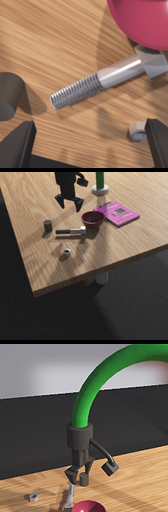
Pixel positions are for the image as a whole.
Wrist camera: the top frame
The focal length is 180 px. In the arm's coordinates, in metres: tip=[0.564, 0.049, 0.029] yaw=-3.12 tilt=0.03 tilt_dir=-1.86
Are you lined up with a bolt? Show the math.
Bolt: pixel (112, 76)
Where the gripper would land: (87, 44)
Error right in the image ≈ 0.022 m
Error up in the image ≈ -0.021 m
Image right, in the arm's axes = (cos(yaw), sin(yaw)) = (cos(-3.12), sin(-3.12)) = (-1.000, -0.022)
Image up, in the arm's axes = (-sin(yaw), cos(yaw)) = (0.022, -1.000)
Move = error right × image right + error up × image up = 0.022 × (-1.000, -0.022) + (-0.021) × (0.022, -1.000) = (-0.022, 0.021) m
New position = tip + move = (0.564, 0.049) + (-0.022, 0.021) = (0.542, 0.070) m
Length of the move = √((-0.022)² + 0.021²) = 0.030 m
Lined up (within 0.02 m)? 0.030 ≥ 0.02, so no
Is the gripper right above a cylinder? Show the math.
Cylinder: pixel (2, 97)
Where the gripper would land: (87, 44)
Error right in the image ≈ -0.080 m
Error up in the image ≈ -0.034 m
Image right, in the arm's axes = (cos(yaw), sin(yaw)) = (cos(-3.12), sin(-3.12)) = (-1.000, -0.022)
Image up, in the arm's axes = (-sin(yaw), cos(yaw)) = (0.022, -1.000)
Move = error right × image right + error up × image up = -0.080 × (-1.000, -0.022) + (-0.034) × (0.022, -1.000) = (0.079, 0.036) m
New position = tip + move = (0.564, 0.049) + (0.079, 0.036) = (0.643, 0.085) m
Length of the move = √(0.079² + 0.036²) = 0.087 m
Lined up (within 0.02 m)? 0.087 ≥ 0.02, so no
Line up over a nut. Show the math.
Nut: pixel (136, 128)
Where the gripper would land: (87, 44)
Error right in the image ≈ 0.062 m
Error up in the image ≈ -0.123 m
Image right, in the arm's axes = (cos(yaw), sin(yaw)) = (cos(-3.12), sin(-3.12)) = (-1.000, -0.022)
Image up, in the arm's axes = (-sin(yaw), cos(yaw)) = (0.022, -1.000)
Move = error right × image right + error up × image up = 0.062 × (-1.000, -0.022) + (-0.123) × (0.022, -1.000) = (-0.065, 0.122) m
New position = tip + move = (0.564, 0.049) + (-0.065, 0.122) = (0.499, 0.171) m
Length of the move = √((-0.065)² + 0.122²) = 0.138 m
Lined up already (within 0.02 m)? 0.138 ≥ 0.02, so no
